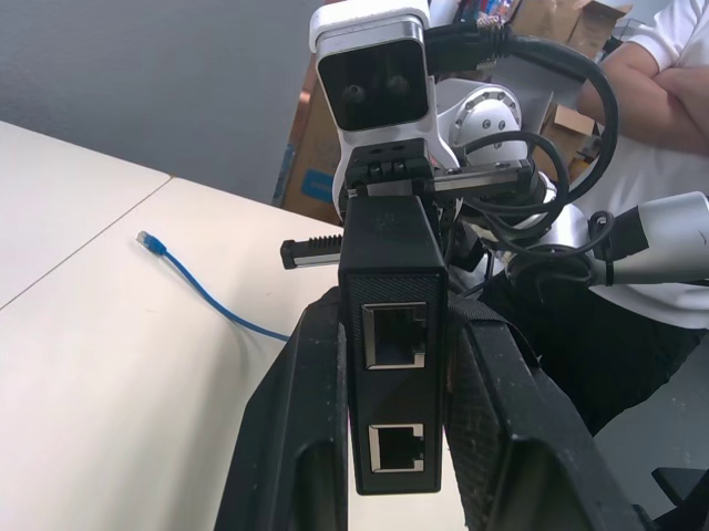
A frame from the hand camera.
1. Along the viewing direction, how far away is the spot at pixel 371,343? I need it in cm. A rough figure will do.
That's 8 centimeters.
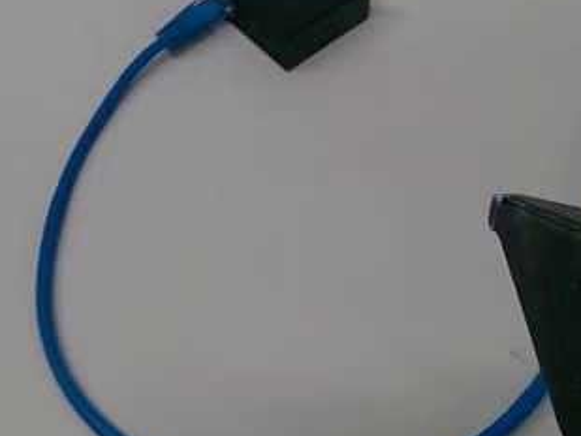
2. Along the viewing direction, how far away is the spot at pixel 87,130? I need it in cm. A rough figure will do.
That's 26 centimeters.
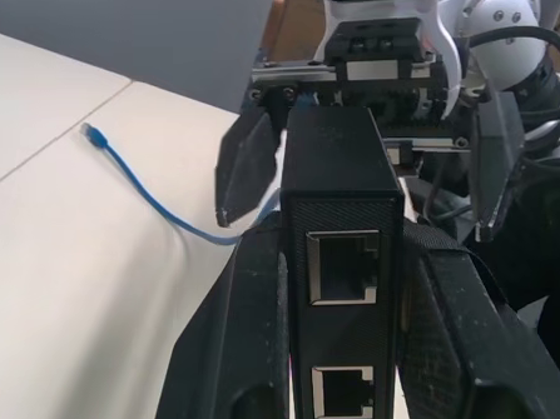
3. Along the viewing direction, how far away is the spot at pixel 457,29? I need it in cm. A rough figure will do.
That's 27 centimeters.
